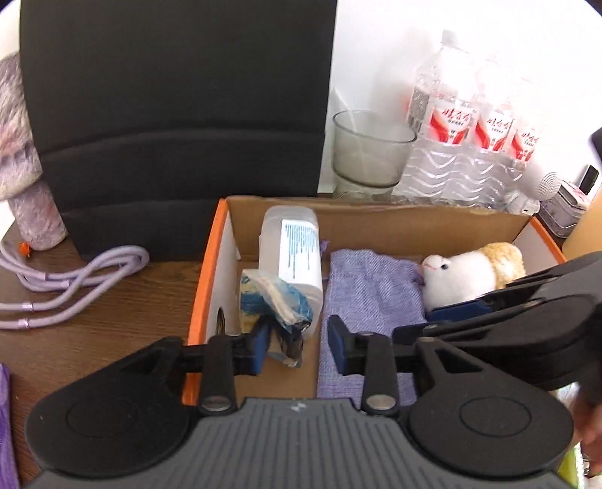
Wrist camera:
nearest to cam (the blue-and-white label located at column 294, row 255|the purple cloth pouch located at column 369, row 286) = The blue-and-white label.
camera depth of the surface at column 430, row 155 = 0.261 meters.
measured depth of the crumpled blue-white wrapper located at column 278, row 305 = 0.125 meters.
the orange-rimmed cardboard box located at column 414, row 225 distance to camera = 0.239 meters.
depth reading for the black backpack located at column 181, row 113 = 0.165 meters.
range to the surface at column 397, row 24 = 0.203 meters.
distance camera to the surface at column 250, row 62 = 0.145 meters.
